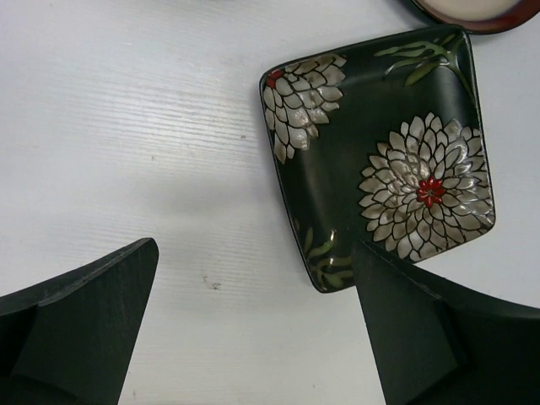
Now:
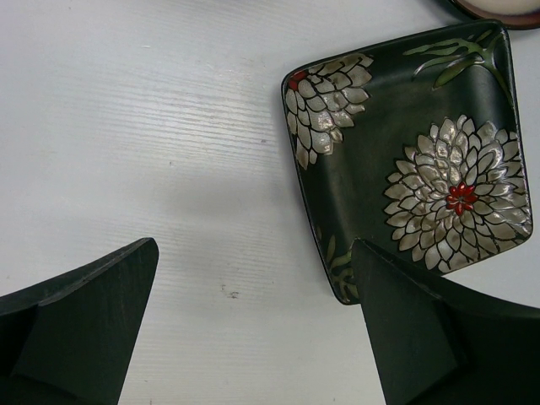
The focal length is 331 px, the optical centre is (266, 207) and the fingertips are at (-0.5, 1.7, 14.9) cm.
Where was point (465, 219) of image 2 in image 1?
[434, 211]
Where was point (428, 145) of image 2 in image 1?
[399, 141]
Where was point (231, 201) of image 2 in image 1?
[212, 195]
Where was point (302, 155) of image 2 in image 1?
[280, 150]
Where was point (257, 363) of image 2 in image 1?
[240, 352]
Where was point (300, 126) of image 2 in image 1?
[278, 123]
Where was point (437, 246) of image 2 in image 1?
[409, 237]
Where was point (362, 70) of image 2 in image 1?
[336, 69]
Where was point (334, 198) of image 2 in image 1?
[311, 192]
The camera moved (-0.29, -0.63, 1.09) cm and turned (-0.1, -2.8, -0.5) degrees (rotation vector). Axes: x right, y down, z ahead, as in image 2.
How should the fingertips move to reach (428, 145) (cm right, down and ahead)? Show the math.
Match in image 1: (399, 141)
Lens distortion: small
Corrected for the turn = (399, 141) rotated by (0.1, 2.8, 0.5) degrees = (419, 140)
Shift in x = 419 - 428 = -9 px, too small to triangulate
Depth by eye ≈ 27.6 cm
Right of the camera ≈ 13.6 cm
Down from the camera ≈ -5.3 cm
Offset = (right, down, depth) - fingertips = (13.6, -5.3, 27.6) - (-0.5, 1.7, 14.9) = (14.1, -7.0, 12.7) cm
Is that point where the fingertips would close? no
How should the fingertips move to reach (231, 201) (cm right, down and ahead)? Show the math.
Match in image 1: (212, 195)
Lens distortion: small
Corrected for the turn = (212, 195) rotated by (0.1, 2.8, 0.5) degrees = (229, 194)
Shift in y = 194 - 201 = -7 px, too small to triangulate
Depth by eye ≈ 26.5 cm
Right of the camera = (x - centre x) * depth / focal length = (231 - 266) * 26.5 / 331 = -2.8 cm
Down from the camera = (y - centre y) * depth / focal length = (201 - 207) * 26.5 / 331 = -0.5 cm
Offset = (right, down, depth) - fingertips = (-2.8, -0.5, 26.5) - (-0.5, 1.7, 14.9) = (-2.3, -2.2, 11.6) cm
Is that point where the fingertips would close? no
